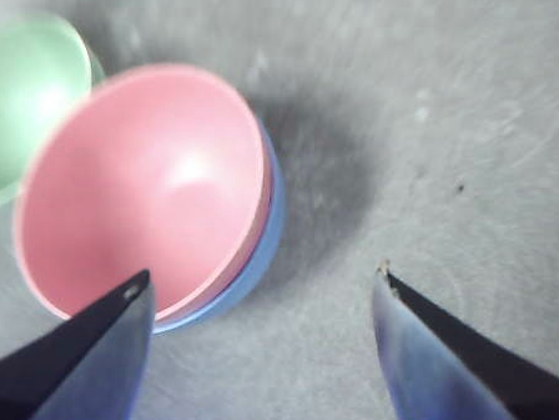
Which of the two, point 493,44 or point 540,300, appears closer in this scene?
point 540,300

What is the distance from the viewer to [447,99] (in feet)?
1.164

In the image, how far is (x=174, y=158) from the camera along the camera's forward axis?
38.0 centimetres

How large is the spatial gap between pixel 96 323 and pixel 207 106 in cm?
25.5

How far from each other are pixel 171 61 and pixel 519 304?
0.301 metres

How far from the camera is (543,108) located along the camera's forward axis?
334mm

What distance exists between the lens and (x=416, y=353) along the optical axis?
0.308 feet

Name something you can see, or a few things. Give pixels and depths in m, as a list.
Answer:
- red bowl [144, 185]: 0.383 m

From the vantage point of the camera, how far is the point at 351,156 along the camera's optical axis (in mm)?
364

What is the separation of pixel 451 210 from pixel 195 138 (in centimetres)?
16.6

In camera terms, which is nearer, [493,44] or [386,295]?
[386,295]

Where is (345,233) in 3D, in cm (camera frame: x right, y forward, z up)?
(4.0, 34.9, -1.4)

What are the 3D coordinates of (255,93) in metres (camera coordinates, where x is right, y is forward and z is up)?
(-0.018, 0.404, 0.085)

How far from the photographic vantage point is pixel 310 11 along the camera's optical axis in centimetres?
41.1

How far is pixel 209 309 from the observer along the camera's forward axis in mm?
293

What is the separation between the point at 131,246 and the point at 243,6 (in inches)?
8.09

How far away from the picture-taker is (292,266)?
13.93 inches

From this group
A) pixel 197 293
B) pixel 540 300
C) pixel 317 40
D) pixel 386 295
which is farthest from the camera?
pixel 317 40
